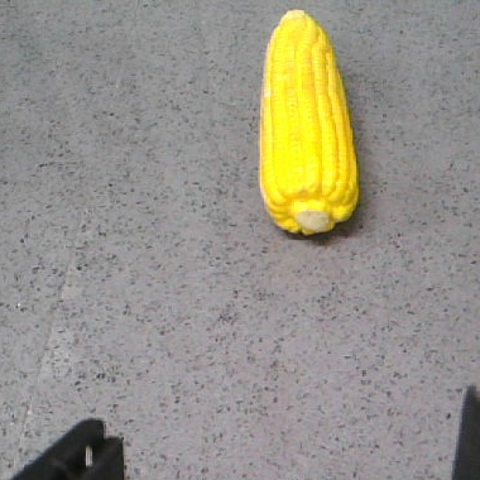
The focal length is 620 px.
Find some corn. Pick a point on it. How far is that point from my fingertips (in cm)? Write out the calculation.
Where the fingertips would meet: at (289, 459), depth ≈ 11.7 cm
Corn: at (310, 183), depth ≈ 30.4 cm
Forward = object depth − fingertip depth = 30.4 − 11.7 = 18.7 cm
Right of the fingertips ≈ 1.5 cm
Down from the fingertips ≈ -8.3 cm
Straight-line distance = √(forward² + right² + down²) = √(18.7² + 1.5² + (-8.3)²) = 20.5 cm
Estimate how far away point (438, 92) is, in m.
0.410
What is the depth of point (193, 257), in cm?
33.1
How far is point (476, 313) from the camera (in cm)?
30.9
